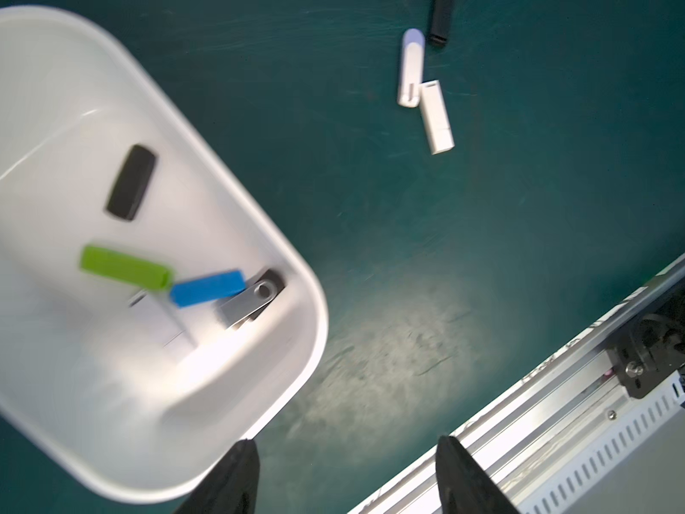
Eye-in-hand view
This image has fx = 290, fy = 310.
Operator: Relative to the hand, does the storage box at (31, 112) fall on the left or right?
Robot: left
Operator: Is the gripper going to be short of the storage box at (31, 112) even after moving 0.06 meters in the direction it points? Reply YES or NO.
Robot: YES
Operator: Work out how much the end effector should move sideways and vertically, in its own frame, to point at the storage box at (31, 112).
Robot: left: 0.187 meters, up: 0.089 meters
